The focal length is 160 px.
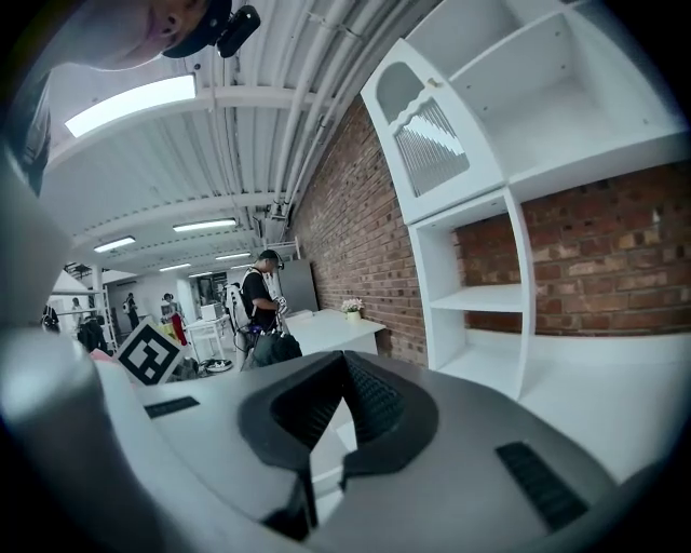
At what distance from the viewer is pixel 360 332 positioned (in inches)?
42.12

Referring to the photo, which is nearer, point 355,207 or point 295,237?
point 355,207

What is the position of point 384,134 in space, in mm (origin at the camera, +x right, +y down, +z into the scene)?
(130, -468, 448)

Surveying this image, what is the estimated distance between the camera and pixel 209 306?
2.25 metres

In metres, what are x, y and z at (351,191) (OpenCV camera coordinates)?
(0.040, -0.655, 1.242)

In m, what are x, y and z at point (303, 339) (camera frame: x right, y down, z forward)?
(-0.302, 0.478, 1.088)

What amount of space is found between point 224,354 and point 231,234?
289.4 centimetres

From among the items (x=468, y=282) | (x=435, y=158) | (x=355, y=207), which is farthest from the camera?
(x=355, y=207)

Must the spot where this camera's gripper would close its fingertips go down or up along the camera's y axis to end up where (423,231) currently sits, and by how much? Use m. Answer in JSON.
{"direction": "up", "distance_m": 0.181}

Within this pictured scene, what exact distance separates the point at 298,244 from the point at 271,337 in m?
2.97

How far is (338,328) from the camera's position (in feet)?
4.00

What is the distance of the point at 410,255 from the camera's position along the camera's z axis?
33.75 inches

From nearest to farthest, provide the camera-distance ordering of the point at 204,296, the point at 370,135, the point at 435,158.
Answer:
the point at 435,158 < the point at 370,135 < the point at 204,296

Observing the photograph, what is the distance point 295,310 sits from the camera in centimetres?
225.3

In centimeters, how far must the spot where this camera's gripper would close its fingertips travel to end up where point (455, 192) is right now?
40.9

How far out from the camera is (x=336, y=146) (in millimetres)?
1316

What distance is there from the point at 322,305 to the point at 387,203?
181.5 centimetres

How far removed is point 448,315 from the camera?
0.50 meters

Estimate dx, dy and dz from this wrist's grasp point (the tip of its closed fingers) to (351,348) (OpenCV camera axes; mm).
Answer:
(39, 431, 873)

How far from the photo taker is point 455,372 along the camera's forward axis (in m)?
0.41

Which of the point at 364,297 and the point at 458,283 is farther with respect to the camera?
the point at 364,297

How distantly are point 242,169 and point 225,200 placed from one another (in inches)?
30.97

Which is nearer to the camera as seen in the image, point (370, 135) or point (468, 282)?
point (468, 282)

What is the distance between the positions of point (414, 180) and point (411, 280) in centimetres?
57.9

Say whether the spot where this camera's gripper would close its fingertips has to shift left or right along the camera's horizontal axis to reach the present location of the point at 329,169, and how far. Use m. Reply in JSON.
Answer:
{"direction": "left", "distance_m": 0.162}

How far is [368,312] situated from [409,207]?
1020 millimetres

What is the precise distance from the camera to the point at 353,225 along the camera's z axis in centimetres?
130.4
